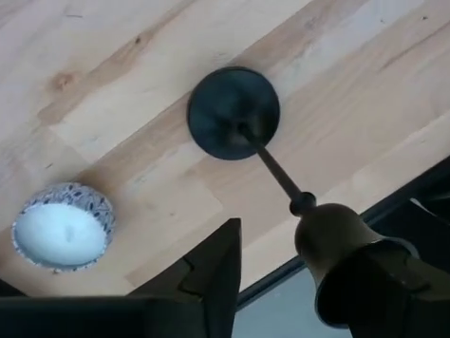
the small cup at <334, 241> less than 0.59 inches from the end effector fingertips no
